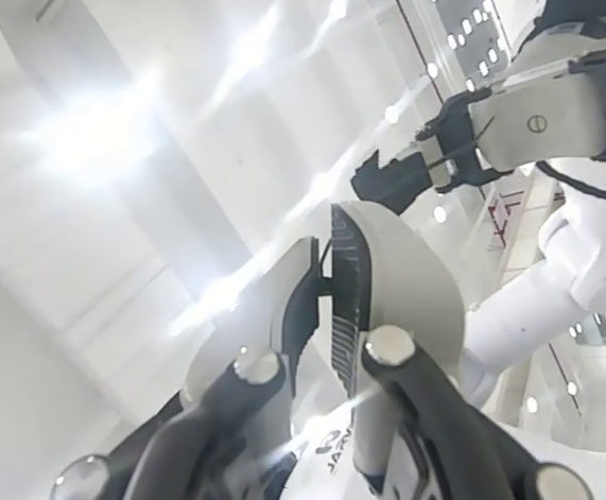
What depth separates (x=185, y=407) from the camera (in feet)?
0.28

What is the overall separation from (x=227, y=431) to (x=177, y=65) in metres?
5.40

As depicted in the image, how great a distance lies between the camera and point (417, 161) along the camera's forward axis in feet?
0.72

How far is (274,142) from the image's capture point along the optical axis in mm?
5526

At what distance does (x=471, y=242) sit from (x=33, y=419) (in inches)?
233.78

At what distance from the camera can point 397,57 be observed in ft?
22.61

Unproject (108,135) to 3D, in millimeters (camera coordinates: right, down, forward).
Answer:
(-1957, -1176, 4839)

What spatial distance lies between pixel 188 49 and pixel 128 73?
2.408 ft

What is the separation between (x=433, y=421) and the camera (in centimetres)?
7.6

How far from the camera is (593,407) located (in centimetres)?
625.3

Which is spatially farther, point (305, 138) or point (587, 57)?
point (305, 138)

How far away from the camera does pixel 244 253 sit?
16.978 ft

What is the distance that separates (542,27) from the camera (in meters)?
0.24

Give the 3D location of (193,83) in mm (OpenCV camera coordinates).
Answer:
(-1147, -1782, 5012)

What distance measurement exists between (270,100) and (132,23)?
5.405ft

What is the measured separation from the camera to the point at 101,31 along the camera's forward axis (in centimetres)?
456.1

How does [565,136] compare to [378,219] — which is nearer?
[378,219]

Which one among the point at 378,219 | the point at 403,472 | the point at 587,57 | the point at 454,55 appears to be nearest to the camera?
the point at 403,472

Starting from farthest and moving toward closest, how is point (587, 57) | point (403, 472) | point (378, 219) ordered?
point (587, 57) > point (378, 219) > point (403, 472)

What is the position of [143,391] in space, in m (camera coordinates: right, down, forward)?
(-1.570, 1.393, 4.827)

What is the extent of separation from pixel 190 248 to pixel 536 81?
16.843 feet

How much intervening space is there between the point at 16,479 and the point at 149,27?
4.34m

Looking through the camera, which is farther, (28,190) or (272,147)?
(272,147)
